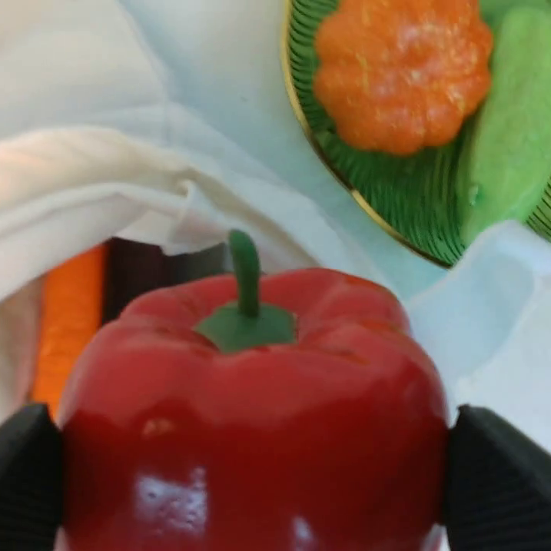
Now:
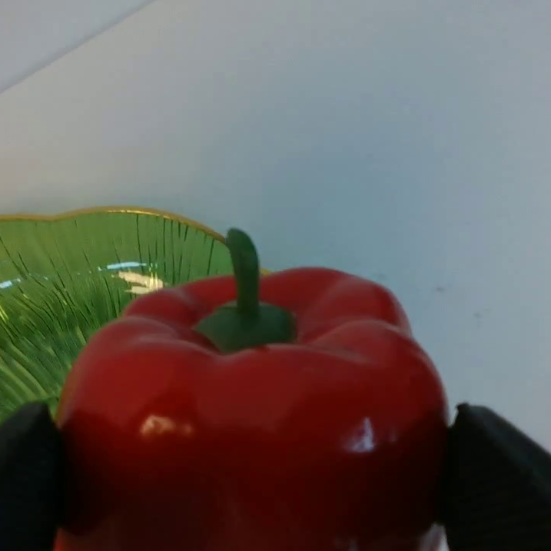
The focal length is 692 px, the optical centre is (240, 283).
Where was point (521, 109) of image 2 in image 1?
out of view
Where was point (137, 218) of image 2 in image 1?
out of view
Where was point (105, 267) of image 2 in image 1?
out of view
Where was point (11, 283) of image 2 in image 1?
out of view
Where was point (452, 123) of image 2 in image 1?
out of view
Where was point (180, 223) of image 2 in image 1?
out of view
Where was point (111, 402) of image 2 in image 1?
on the gripper
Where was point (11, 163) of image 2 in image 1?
out of view
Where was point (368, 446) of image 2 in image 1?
moved
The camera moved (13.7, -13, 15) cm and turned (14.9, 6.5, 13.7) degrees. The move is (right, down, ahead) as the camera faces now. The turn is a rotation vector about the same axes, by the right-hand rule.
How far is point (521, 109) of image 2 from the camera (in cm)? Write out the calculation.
In image 1: out of view, so can't triangulate
Depth ≈ 42.3 cm
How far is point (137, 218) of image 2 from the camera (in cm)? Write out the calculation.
In image 1: out of view, so can't triangulate
Depth ≈ 29.5 cm
